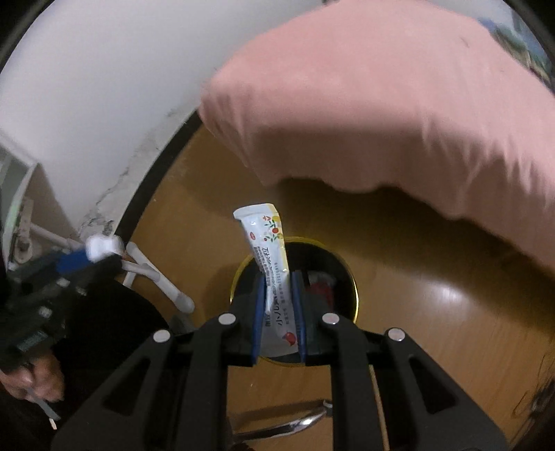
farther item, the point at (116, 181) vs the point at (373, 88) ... point at (116, 181)
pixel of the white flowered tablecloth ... Not in this picture.
